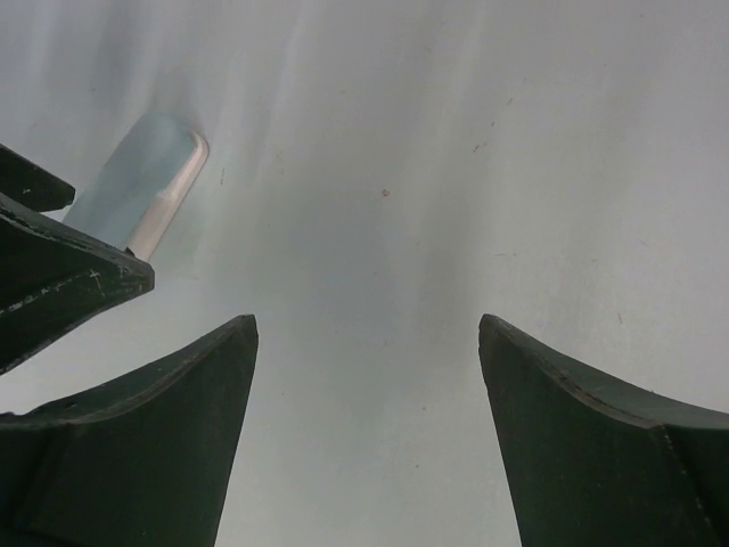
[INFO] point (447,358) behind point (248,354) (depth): 10.7 cm
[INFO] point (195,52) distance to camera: 29.0 cm
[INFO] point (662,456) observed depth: 5.6 cm
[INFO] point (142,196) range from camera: 28.8 cm
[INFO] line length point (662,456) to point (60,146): 37.6 cm
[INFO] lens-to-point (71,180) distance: 30.7 cm
